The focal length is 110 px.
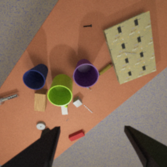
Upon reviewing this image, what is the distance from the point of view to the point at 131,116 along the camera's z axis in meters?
1.550

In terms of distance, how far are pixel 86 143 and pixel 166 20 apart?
1761mm

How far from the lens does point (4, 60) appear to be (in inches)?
43.59

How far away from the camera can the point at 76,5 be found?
39.3 cm

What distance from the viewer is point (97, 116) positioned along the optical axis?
2.050 feet

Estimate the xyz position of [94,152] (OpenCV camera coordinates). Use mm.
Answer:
(185, 1112, 1848)

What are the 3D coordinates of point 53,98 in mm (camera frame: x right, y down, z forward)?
(-122, 62, 459)

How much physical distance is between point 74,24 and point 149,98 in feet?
4.569

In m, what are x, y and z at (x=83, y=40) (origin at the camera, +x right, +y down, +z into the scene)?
(-0.001, -0.166, 0.445)

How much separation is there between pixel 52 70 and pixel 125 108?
1.257m

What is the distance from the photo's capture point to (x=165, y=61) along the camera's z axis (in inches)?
19.91

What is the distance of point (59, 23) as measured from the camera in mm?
413

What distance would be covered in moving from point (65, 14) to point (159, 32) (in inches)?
14.42

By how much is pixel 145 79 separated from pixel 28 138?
71.2cm

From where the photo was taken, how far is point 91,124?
0.648 m

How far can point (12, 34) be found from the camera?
1.013 m

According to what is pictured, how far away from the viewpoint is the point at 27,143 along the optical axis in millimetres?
684
